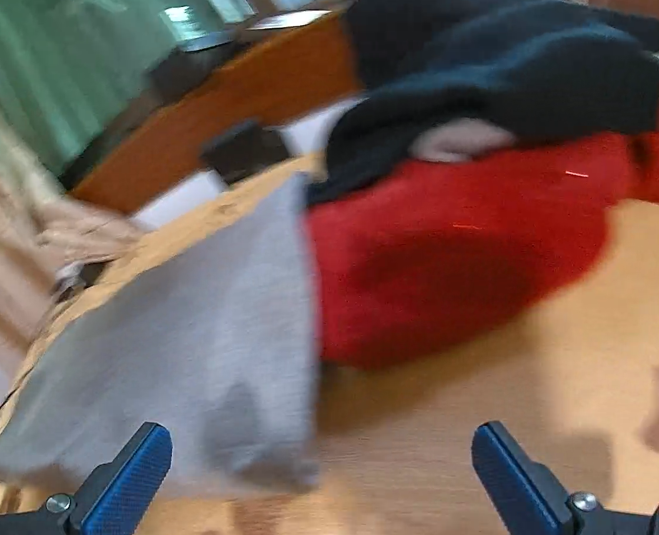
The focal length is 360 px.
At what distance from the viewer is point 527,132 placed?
0.163 meters

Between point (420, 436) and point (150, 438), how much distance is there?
0.108m

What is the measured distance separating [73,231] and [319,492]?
0.658m

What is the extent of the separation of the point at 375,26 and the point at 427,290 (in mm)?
315

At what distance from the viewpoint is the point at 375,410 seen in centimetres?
15.9

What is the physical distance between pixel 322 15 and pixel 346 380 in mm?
405

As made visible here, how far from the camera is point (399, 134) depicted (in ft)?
0.721

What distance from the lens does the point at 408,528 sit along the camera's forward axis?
11.0cm

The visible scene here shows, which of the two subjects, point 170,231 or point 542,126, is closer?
point 542,126

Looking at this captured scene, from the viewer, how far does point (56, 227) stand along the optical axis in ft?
1.791

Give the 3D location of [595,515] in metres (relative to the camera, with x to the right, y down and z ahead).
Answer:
(0.059, 0.051, 0.048)

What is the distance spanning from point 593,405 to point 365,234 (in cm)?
13.6

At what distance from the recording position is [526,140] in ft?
0.546

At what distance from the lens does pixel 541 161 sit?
0.529 ft

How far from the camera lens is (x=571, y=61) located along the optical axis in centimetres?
14.7

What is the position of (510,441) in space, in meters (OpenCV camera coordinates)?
(0.052, 0.047, 0.084)

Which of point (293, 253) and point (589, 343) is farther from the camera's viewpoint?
point (293, 253)

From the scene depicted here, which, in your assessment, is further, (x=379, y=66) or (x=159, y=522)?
(x=379, y=66)

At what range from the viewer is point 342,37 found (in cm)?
37.0

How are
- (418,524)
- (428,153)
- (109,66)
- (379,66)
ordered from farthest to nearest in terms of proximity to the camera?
(109,66)
(379,66)
(428,153)
(418,524)

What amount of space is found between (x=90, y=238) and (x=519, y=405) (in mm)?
689

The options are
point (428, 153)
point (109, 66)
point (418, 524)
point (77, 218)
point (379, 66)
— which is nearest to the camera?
point (418, 524)

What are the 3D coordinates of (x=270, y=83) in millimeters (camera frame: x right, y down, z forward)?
(-73, -241, 419)
